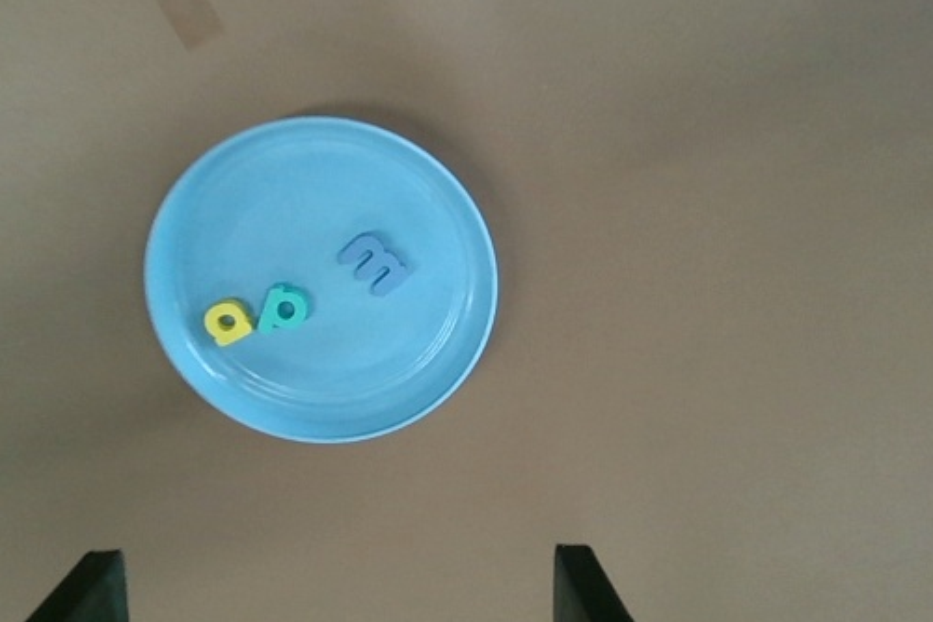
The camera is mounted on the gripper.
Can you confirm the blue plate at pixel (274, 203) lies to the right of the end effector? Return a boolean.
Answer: False
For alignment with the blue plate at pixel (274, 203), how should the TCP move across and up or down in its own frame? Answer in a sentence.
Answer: The gripper should go 0.055 m to the left and 0.088 m up.
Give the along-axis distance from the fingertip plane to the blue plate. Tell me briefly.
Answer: Something like 0.251 m.
